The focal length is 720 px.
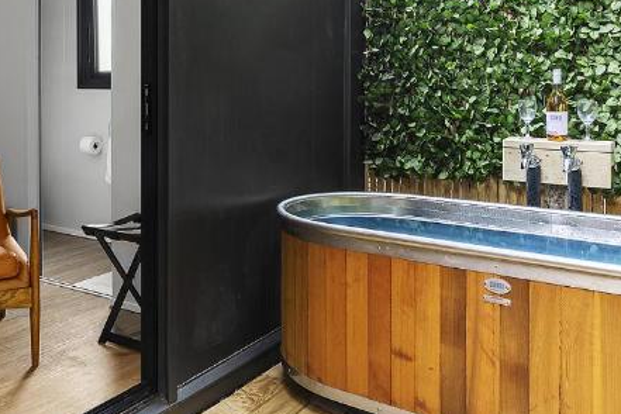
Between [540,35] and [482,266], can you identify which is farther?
[540,35]

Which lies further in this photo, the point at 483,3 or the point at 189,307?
the point at 483,3

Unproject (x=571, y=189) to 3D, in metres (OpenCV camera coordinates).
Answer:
(1.09, -0.09, 3.32)

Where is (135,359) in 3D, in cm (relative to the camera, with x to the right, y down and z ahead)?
(-78, 67, 320)

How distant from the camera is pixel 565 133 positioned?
3.45 meters

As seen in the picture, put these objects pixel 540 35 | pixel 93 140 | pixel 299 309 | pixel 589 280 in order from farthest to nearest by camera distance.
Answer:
pixel 93 140, pixel 540 35, pixel 299 309, pixel 589 280

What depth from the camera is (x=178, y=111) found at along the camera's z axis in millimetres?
2542

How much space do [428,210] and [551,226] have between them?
485 mm

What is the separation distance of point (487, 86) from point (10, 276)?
2.38m

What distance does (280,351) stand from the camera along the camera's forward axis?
128 inches

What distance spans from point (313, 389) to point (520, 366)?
788 millimetres

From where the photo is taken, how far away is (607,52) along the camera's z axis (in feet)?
11.0

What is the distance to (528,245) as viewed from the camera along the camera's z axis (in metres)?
2.81

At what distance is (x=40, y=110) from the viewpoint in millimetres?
5185

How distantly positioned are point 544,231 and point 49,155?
148 inches

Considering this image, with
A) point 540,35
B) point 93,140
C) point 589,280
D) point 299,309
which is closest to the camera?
point 589,280

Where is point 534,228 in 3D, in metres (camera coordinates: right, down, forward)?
(0.86, 0.08, 3.05)

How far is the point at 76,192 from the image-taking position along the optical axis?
530 centimetres

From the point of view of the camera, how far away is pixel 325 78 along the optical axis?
3.70 m

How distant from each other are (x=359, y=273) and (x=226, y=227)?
0.59m

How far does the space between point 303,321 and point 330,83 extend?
54.1 inches

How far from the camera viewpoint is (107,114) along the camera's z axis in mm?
5006

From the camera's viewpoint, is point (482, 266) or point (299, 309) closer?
point (482, 266)
